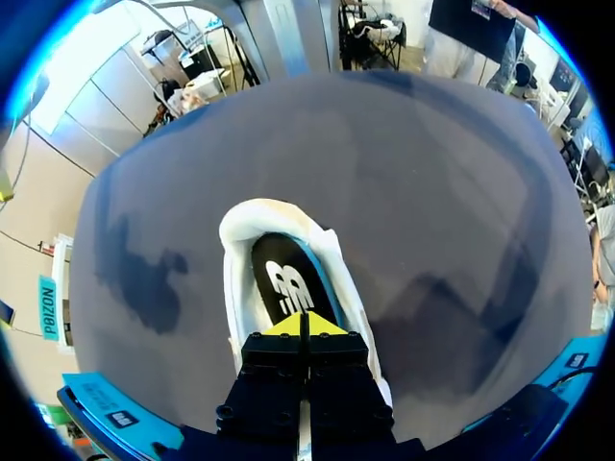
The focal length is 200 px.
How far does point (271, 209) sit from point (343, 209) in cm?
13.6

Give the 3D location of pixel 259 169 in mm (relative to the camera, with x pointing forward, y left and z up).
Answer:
(261, 62, 89)

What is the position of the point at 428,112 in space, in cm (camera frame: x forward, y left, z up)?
(25.0, -20.6, 20.7)

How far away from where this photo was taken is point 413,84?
0.907 ft

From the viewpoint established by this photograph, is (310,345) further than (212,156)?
No

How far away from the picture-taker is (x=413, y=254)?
7.69 inches

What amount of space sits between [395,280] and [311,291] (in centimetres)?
11.1

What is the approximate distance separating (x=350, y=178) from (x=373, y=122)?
0.112 m

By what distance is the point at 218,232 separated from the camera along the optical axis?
0.243m

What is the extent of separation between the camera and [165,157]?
0.320 metres

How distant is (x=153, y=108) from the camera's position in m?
1.620

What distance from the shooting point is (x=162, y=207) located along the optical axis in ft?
0.914

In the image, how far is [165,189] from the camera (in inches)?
11.42

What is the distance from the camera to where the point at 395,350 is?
0.170m

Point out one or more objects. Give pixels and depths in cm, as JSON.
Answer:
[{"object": "insole", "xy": [285, 280], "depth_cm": 13.4}, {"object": "shoe", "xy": [238, 260], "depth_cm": 12.9}]

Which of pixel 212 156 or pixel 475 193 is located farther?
pixel 212 156

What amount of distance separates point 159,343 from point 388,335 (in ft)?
1.010

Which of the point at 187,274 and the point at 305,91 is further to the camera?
the point at 305,91
